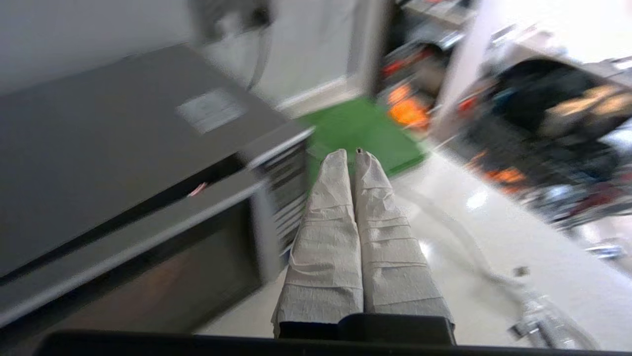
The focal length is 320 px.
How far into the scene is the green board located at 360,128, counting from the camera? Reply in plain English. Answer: I'd estimate 0.784 m.
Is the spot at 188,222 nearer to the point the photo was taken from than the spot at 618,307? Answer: Yes
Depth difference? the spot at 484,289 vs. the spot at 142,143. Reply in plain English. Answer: Just about 0.193 m.
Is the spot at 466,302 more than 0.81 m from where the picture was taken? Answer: No
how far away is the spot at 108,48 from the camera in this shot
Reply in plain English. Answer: It's about 0.518 m away.
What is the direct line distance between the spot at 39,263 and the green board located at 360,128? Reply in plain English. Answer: Approximately 0.649 m.
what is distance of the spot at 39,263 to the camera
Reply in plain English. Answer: 0.288 m from the camera.
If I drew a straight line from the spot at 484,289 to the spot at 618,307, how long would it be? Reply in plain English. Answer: ~0.240 m
